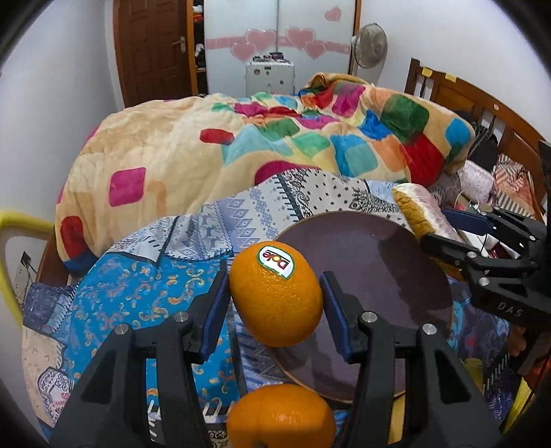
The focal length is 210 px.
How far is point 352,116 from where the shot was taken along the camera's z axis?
2.148 feet

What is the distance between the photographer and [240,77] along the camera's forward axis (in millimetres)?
1502

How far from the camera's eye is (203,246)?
31.6 centimetres

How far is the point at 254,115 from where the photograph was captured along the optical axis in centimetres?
68.1

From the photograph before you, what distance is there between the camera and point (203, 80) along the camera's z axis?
1.47 meters

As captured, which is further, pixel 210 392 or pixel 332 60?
pixel 332 60

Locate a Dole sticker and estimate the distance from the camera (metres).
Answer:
(277, 262), 0.098 metres

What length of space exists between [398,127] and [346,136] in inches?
8.27

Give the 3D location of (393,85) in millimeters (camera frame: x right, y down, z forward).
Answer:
(964, -1124, 1274)

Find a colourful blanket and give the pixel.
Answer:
(276, 145)

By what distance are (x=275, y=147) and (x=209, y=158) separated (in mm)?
138

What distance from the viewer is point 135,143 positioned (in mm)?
411

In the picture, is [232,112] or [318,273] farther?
[232,112]

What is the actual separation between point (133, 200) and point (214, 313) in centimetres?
36.4

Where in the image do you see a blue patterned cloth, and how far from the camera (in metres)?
(138, 293), 0.171 metres

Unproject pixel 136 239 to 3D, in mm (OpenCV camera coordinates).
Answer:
(-223, 28, 283)

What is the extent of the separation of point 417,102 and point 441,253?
592mm

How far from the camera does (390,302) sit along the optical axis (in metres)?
0.17

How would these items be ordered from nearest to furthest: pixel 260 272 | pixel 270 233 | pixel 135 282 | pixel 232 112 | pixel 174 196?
pixel 260 272 → pixel 135 282 → pixel 270 233 → pixel 174 196 → pixel 232 112

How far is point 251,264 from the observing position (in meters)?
0.10

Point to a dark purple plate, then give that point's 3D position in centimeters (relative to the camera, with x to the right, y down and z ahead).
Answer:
(379, 276), at (10.3, 5.4, 19.0)
